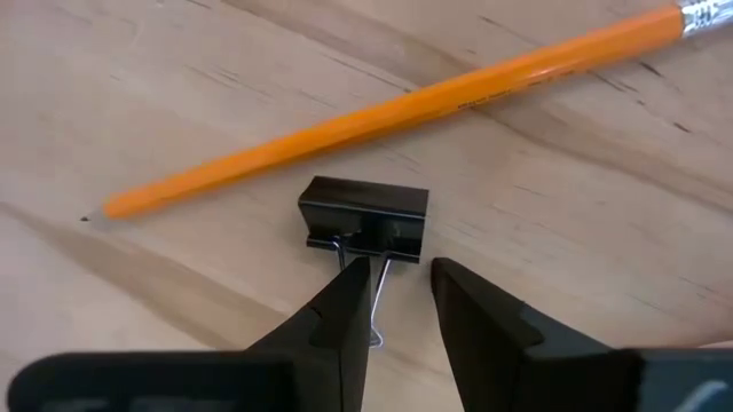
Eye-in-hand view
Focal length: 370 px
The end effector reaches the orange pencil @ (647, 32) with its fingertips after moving 46 mm to the right, 63 mm up and 12 mm back.
